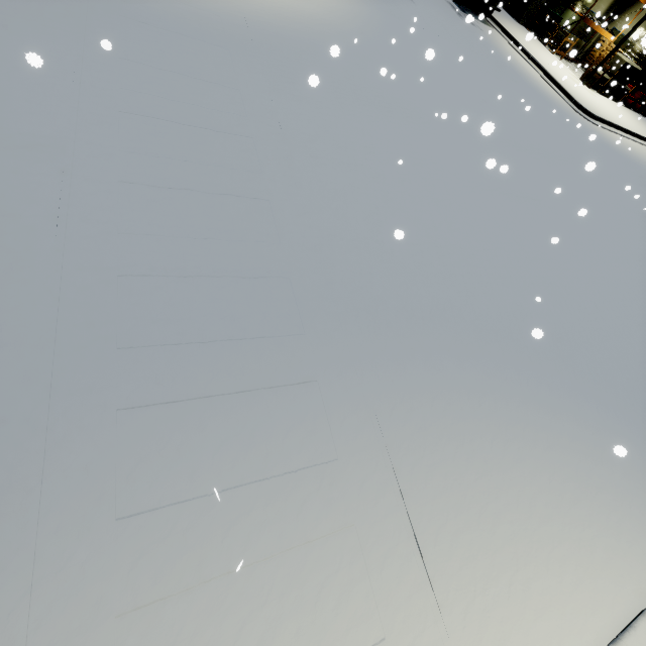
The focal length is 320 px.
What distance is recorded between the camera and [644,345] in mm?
6844

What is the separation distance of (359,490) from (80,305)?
126 inches

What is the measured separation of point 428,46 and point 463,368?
13.6m

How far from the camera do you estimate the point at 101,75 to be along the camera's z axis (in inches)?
186

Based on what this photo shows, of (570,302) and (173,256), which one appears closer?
(173,256)

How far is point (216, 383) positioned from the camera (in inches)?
124

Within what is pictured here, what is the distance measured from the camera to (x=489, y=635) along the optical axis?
2.95 metres

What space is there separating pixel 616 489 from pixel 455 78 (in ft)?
42.8

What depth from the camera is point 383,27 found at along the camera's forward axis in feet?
36.8

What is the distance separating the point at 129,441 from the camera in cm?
266

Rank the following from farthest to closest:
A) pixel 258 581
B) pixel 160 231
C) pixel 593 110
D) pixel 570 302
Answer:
pixel 593 110 > pixel 570 302 > pixel 160 231 > pixel 258 581

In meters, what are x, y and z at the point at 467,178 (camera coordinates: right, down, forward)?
(3.44, -3.44, 7.68)

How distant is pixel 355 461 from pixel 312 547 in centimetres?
84

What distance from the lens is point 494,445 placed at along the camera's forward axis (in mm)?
4023

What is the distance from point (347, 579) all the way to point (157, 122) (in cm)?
600

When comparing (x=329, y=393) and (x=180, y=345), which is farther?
(x=329, y=393)

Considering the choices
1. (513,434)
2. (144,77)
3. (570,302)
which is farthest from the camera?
(570,302)

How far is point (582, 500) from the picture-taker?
4129mm

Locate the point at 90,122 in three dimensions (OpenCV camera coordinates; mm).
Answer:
(-3013, -2595, 4184)

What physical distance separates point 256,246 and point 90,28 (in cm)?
479

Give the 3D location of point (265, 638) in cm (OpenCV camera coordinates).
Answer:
(-42, 232, 238)

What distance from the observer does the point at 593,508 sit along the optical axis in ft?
13.5
